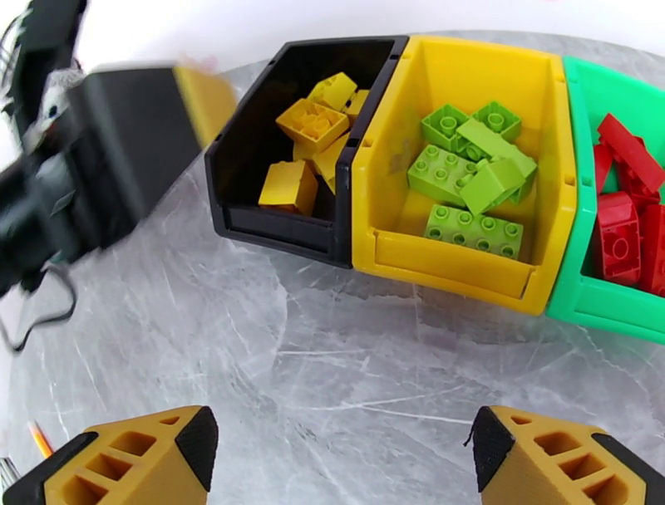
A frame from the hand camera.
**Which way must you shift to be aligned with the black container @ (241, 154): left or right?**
left

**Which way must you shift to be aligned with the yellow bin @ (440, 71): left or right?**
right

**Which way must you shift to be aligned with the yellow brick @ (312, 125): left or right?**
left

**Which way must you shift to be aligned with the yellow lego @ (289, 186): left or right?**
left

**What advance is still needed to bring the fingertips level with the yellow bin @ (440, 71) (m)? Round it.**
0.22

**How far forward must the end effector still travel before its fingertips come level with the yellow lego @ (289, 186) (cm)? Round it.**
19

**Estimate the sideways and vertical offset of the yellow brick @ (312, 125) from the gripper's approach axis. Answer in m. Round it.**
left: 0.02, up: 0.06

